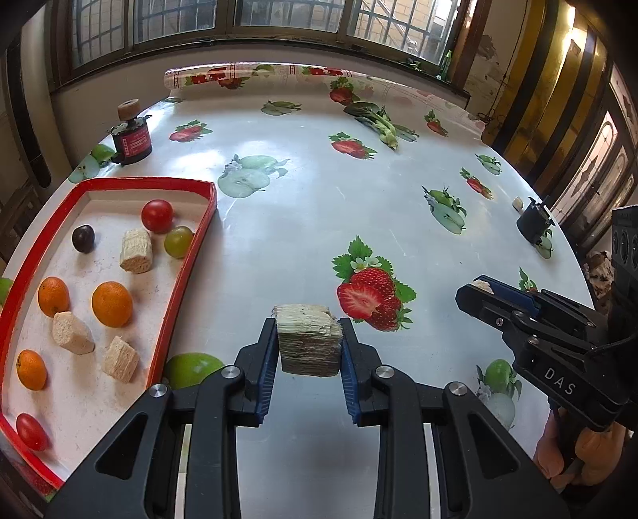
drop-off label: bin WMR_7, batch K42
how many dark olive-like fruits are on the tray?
There is one dark fruit on the tray.
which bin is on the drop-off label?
The bin is WMR_7.
If you measured straight from the red tray at (187, 272) to the dark jar at (132, 137) with a ruler, what would you get? Reply in plain English.
approx 0.251 meters
whats closer to the camera the leafy vegetable at (379, 119) or the pale sugarcane chunk at (309, 343)
Reply in plain English.
That's the pale sugarcane chunk.
Depth of the green grape at (177, 241) from the viewer? Reply in plain English.
Looks like 0.183 meters.
Are the camera and the red tray at (187, 272) separated by more than 0.08 meters?
yes
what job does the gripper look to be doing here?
Picking up or placing small food pieces
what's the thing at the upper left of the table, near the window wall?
It's a small dark bottle with a brown cap and a red label.
